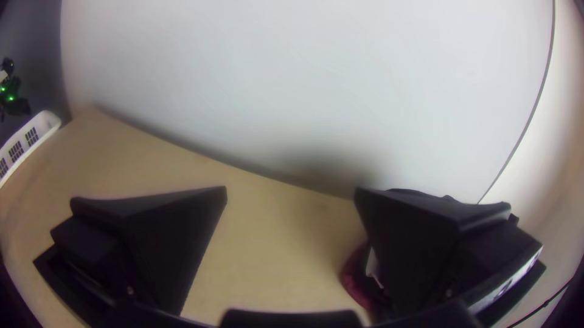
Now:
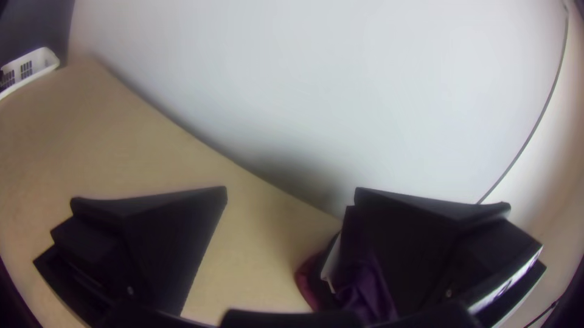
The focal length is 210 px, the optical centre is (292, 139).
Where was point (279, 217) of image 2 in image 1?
[311, 218]
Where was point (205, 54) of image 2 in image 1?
[197, 70]
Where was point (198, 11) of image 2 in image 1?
[176, 30]
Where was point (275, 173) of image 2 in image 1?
[299, 172]
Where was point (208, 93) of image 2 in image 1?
[210, 108]
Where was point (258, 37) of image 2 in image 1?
[243, 39]
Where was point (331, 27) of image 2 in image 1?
[314, 7]
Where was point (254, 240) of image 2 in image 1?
[289, 249]
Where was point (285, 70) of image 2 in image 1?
[280, 64]
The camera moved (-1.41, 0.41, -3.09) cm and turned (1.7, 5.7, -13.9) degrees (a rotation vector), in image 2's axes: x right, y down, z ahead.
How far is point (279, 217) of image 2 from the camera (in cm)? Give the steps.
Match in image 1: (311, 218)
Lens distortion: small
With the camera's turn undone = (311, 218) rotated by (-1.7, -5.7, 13.9) degrees = (270, 225)
Shift in x = 270 − 279 = -9 px, too small to triangulate
Depth by eye ≈ 42.0 cm
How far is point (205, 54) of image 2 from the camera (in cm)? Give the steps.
Match in image 1: (197, 70)
Lens distortion: too large to triangulate
Depth by eye ≈ 49.7 cm
